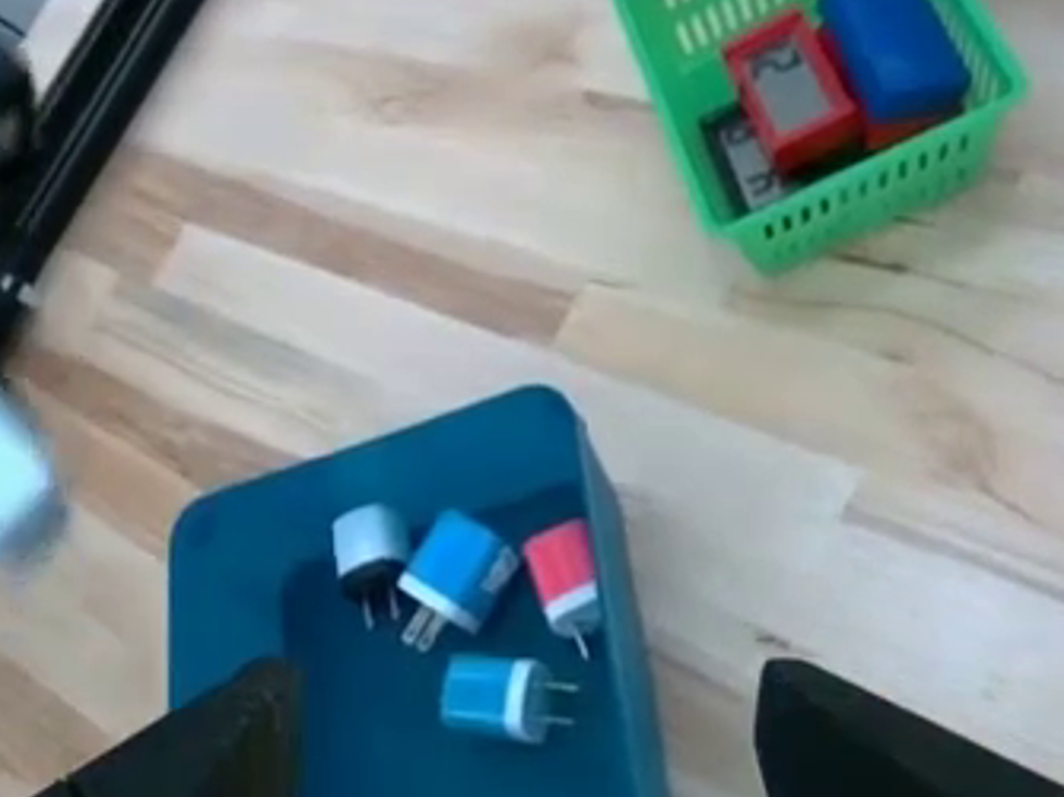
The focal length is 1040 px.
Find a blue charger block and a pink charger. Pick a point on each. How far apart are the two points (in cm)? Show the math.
Blue charger block: at (897, 52), depth ≈ 37.9 cm
Pink charger: at (557, 550), depth ≈ 39.5 cm
Offset across the image ≈ 22.3 cm
Depth offset = 39.5 - 37.9 = 1.6 cm
Distance = √(offset across the image² + depth offset²) = √(22.3² + 1.6²) = 22.4 cm
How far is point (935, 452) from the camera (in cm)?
37.4
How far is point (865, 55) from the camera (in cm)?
38.5
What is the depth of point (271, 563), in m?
0.481
